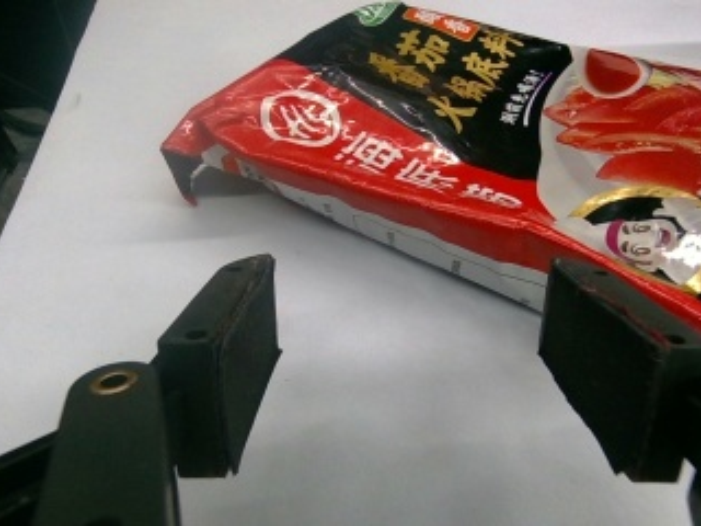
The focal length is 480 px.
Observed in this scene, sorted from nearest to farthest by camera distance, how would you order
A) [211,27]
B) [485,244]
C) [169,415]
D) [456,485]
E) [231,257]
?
1. [169,415]
2. [456,485]
3. [485,244]
4. [231,257]
5. [211,27]

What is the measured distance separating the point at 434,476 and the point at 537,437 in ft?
0.094

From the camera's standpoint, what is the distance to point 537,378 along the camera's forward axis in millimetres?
128

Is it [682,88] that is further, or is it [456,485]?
[682,88]

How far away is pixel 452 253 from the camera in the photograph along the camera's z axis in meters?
0.140

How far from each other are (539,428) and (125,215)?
149 mm

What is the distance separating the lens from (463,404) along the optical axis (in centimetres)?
12.3

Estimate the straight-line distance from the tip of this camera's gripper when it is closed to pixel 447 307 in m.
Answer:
0.035

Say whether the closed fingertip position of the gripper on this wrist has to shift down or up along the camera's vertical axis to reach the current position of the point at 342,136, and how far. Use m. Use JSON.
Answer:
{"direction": "up", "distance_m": 0.049}

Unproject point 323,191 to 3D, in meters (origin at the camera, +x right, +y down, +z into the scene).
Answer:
(-0.008, -0.022, 0.147)

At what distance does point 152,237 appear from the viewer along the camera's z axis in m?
0.163

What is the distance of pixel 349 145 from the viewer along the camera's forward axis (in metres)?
0.155

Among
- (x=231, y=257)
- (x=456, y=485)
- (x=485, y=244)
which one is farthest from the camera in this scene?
(x=231, y=257)

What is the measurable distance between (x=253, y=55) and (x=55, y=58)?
1.229m

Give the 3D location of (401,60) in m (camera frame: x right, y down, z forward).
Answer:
(0.021, -0.081, 0.189)

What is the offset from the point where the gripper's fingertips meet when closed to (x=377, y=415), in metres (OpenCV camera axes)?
(-0.006, 0.031, 0.009)

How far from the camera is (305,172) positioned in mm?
144

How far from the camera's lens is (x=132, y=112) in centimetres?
21.4

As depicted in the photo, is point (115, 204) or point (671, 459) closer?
point (671, 459)

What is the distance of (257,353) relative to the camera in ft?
0.282

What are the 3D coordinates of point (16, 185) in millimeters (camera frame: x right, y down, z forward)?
(-813, -190, 1174)

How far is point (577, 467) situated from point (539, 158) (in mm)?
95

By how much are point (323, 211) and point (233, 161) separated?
0.033m

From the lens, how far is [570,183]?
0.144 m

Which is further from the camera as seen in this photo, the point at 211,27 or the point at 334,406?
the point at 211,27

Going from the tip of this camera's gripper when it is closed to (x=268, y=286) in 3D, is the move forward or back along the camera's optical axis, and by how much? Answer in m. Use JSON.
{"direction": "back", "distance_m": 0.019}

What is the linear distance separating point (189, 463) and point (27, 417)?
3.03 inches
